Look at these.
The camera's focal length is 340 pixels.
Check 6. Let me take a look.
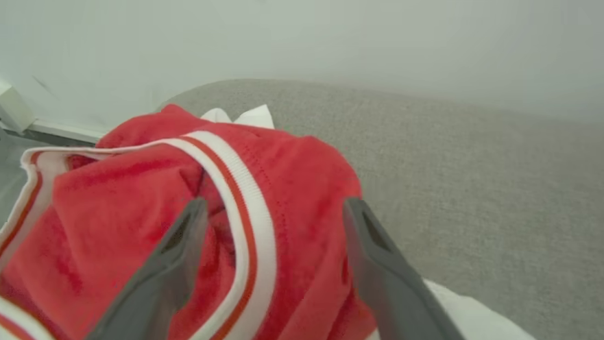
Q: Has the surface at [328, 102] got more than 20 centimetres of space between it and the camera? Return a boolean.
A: True
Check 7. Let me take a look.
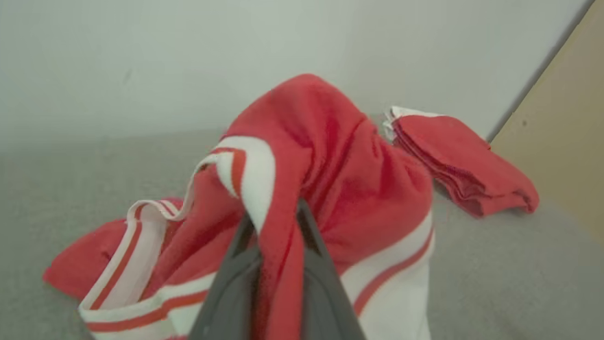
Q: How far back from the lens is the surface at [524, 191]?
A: 38.2 centimetres.
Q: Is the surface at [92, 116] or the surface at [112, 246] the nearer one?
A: The surface at [112, 246].
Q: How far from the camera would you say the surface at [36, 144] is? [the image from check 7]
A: 37.6 centimetres.
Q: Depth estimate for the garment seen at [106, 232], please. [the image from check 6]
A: 13.3 centimetres.
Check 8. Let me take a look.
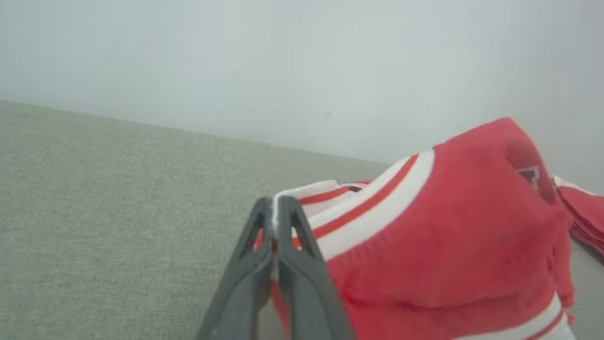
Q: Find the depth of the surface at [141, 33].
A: 42.7 centimetres.
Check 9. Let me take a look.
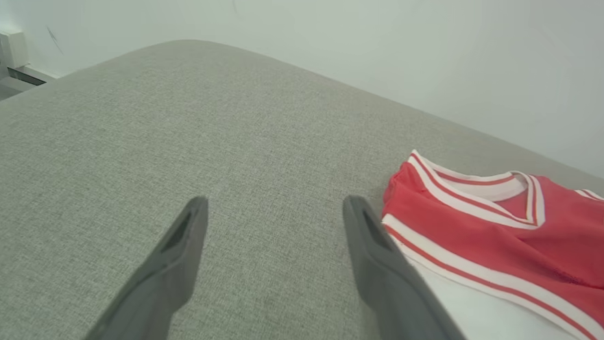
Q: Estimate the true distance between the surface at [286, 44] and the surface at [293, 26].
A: 3.4 centimetres.
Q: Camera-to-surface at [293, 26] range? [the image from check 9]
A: 63.7 centimetres.
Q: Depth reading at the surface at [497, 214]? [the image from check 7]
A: 38.3 centimetres.
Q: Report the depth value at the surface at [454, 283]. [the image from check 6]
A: 15.6 centimetres.
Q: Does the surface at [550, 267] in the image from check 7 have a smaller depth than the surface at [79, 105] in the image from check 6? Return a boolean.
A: True
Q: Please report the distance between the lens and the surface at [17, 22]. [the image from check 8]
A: 38.1 centimetres.
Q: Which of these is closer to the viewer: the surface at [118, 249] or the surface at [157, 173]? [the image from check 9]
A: The surface at [118, 249].
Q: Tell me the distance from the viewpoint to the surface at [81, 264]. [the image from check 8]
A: 16.5 centimetres.
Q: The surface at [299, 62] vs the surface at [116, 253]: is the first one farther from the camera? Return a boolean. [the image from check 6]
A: True
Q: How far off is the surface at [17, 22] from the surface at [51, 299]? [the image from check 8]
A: 40.9 centimetres.
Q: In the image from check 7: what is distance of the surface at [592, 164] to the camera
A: 91.8 centimetres.
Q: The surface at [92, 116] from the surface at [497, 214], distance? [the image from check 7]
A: 49.6 centimetres.
